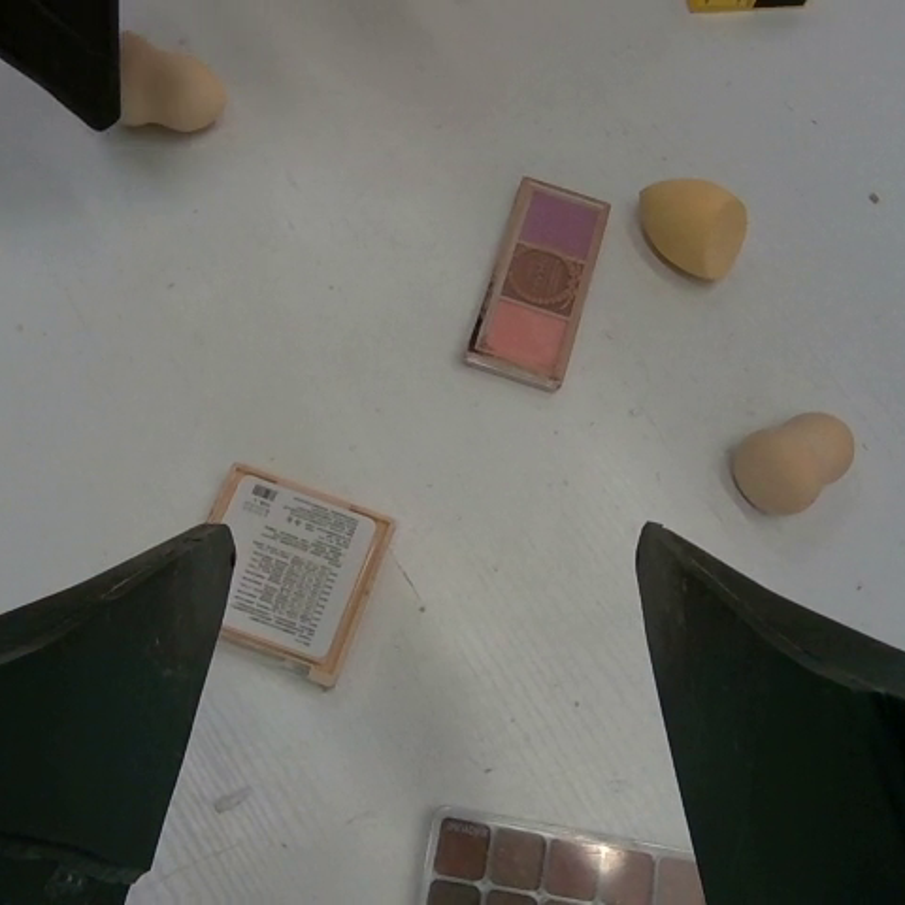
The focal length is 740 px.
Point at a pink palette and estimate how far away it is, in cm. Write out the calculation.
Location: (525, 330)
Endpoints: (494, 270), (584, 299)
Size in pixels = sqrt((584 - 494)^2 + (299 - 270)^2) = 95 px
Real size: about 4.5 cm
Depth = focal length * real size / size in pixels = 740 * 4.5 / 95 = 35.1 cm
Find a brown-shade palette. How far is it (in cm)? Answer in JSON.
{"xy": [487, 858], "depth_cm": 27.0}
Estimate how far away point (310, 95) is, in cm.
37.7
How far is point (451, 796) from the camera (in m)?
0.280
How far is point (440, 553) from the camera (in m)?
0.309
